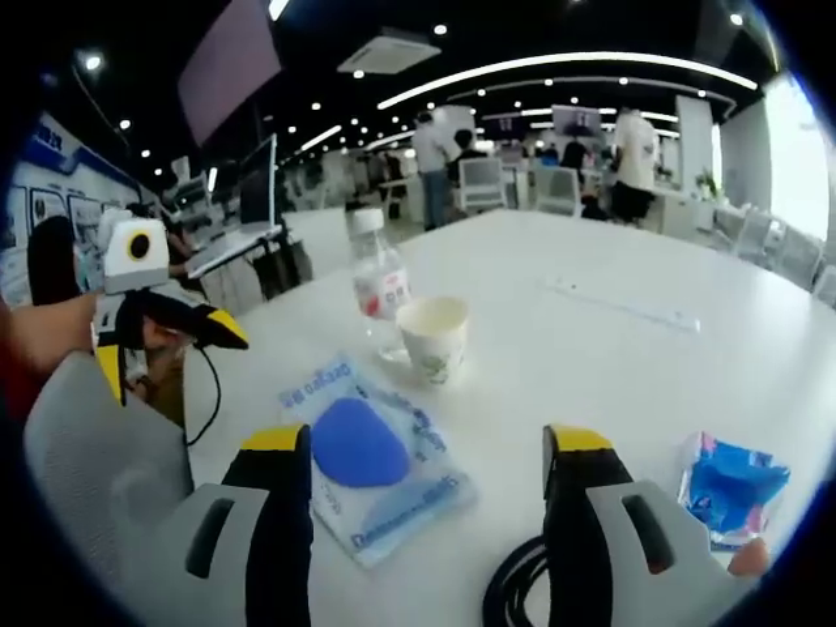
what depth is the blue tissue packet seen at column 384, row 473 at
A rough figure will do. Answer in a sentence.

Measured from the camera, the blue tissue packet seen at column 384, row 473 is 19 cm away.

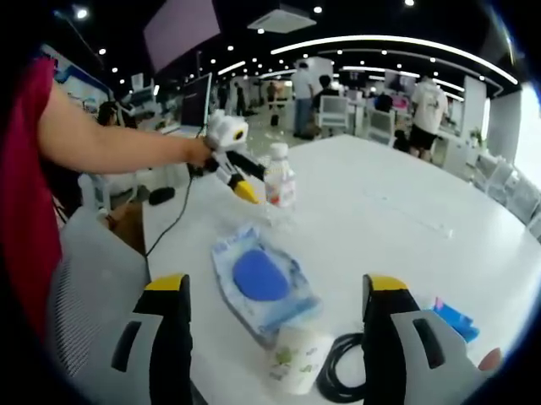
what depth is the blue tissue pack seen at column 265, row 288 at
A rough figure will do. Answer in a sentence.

Measured from the camera, the blue tissue pack seen at column 265, row 288 is 25 cm away.

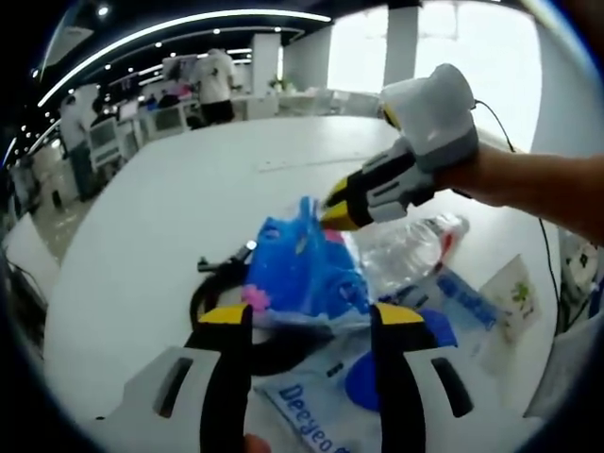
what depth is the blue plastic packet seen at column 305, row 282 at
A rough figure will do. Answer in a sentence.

Measured from the camera, the blue plastic packet seen at column 305, row 282 is 14 cm away.

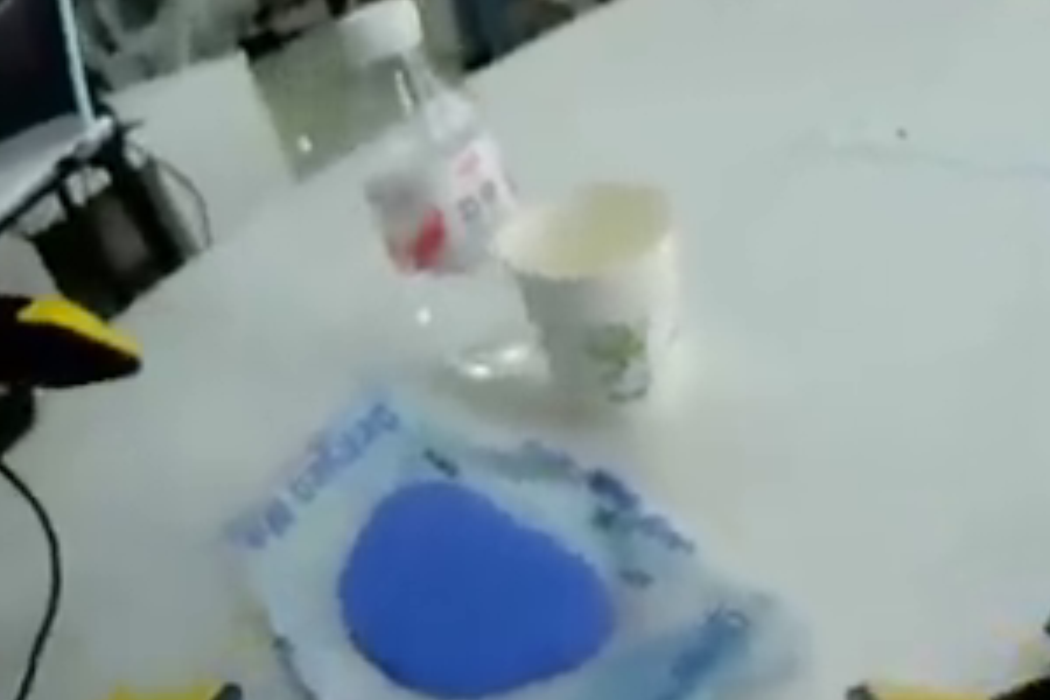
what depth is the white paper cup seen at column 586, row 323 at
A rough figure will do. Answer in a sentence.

Measured from the camera, the white paper cup seen at column 586, row 323 is 27 cm away.

